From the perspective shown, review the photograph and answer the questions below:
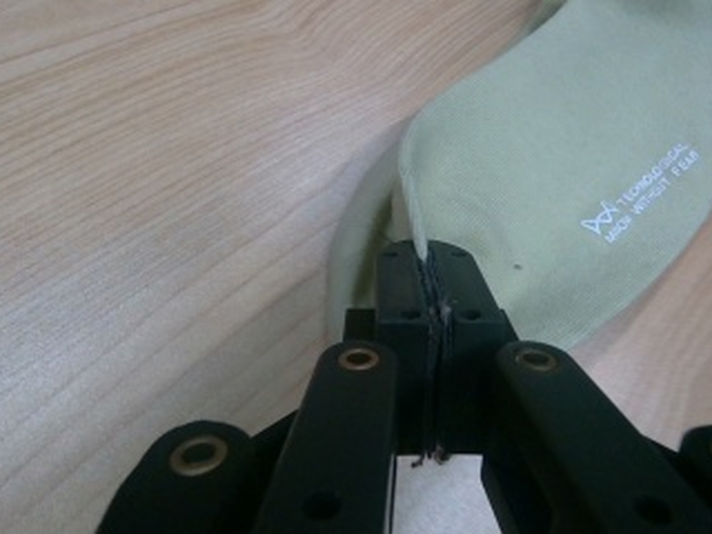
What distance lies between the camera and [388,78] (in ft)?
0.537

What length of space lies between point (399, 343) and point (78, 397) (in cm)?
8.3

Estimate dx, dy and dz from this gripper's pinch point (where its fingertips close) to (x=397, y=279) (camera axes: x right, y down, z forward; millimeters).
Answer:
(-6, -5, -21)

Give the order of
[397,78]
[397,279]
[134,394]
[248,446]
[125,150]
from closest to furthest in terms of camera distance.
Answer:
[248,446]
[397,279]
[134,394]
[125,150]
[397,78]

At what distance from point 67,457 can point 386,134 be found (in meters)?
0.122

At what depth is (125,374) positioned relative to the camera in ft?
0.390

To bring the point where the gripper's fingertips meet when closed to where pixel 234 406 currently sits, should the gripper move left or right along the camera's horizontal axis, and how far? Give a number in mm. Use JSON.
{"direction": "left", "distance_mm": 44}

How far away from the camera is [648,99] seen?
164mm

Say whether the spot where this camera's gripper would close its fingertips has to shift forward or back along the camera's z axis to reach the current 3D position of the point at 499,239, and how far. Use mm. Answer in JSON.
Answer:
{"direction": "forward", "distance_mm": 21}

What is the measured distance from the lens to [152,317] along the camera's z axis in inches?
4.90

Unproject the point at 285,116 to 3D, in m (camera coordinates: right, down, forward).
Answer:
(-0.022, -0.047, 0.152)

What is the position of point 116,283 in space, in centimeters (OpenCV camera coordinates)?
(-6.1, 0.4, 12.6)

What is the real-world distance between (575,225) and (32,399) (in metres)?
0.150

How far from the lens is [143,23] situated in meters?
0.156

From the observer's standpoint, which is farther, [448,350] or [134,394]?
[134,394]

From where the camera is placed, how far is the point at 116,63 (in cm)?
14.9

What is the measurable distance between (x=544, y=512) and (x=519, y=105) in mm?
126

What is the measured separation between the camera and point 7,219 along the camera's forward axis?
128 mm

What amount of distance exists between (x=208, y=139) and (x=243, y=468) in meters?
0.111

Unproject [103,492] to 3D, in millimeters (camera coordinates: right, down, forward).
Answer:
(-57, 51, 110)

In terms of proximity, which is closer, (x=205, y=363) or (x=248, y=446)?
(x=248, y=446)

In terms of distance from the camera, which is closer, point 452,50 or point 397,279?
point 397,279

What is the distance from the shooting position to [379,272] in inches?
3.71

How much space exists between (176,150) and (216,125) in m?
0.014

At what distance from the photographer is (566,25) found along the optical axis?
6.43 inches

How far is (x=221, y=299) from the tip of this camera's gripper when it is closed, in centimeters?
5.2

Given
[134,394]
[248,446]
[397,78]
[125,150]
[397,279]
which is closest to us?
[248,446]
